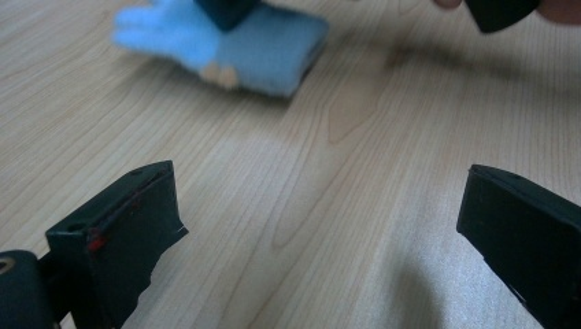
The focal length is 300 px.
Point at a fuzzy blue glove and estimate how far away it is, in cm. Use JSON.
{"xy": [256, 58], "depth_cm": 15.5}
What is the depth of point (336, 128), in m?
0.154
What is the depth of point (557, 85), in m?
0.161
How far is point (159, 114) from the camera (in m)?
0.169
